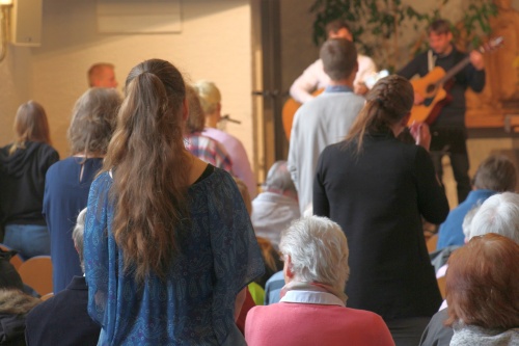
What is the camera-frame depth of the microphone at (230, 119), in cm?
1453.2
